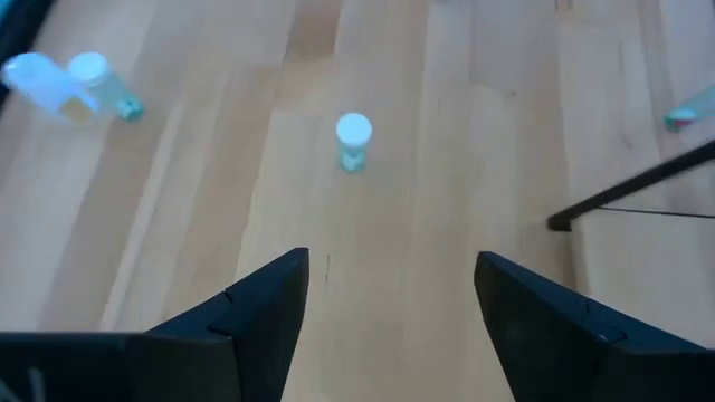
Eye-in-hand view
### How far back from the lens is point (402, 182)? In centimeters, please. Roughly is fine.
around 33 centimeters

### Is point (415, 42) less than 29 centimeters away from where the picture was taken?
no

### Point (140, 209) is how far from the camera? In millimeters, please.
around 309 millimeters

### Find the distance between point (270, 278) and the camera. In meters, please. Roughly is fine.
around 0.08 meters

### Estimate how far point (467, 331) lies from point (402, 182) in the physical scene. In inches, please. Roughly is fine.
around 5 inches

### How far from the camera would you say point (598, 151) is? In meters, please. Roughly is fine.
around 0.35 meters

